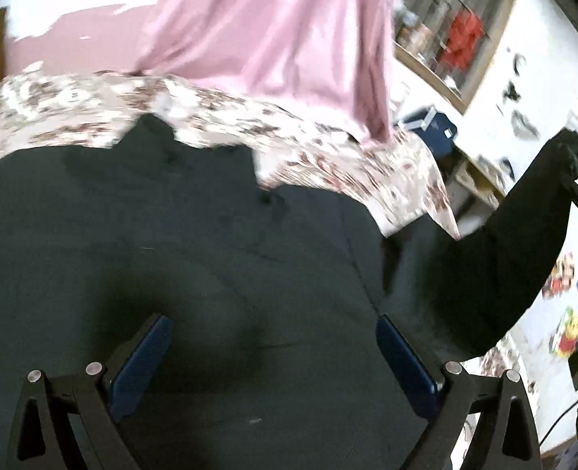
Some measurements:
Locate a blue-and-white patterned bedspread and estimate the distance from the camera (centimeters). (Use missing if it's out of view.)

missing

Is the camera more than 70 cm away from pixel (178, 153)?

no

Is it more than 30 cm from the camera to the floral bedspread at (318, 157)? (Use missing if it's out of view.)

yes

